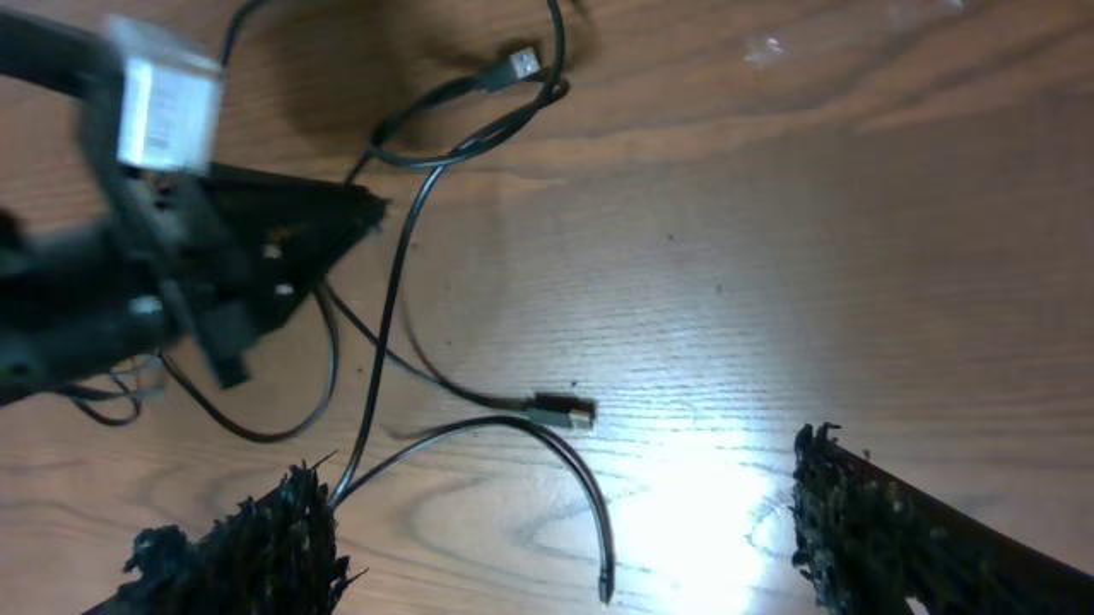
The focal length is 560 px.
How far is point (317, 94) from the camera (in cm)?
34.5
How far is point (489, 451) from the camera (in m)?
0.365
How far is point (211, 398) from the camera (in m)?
0.453
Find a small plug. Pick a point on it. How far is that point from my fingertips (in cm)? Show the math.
Where the fingertips would meet: at (540, 508), depth ≈ 9.5 cm
Small plug: at (559, 410), depth ≈ 33.8 cm
Ahead = object depth - fingertip depth = 33.8 - 9.5 = 24.3 cm
Right of the fingertips ≈ 1.1 cm
Down from the fingertips ≈ 3.0 cm
Distance = √(ahead² + right² + down²) = √(24.3² + 1.1² + 3.0²) = 24.5 cm
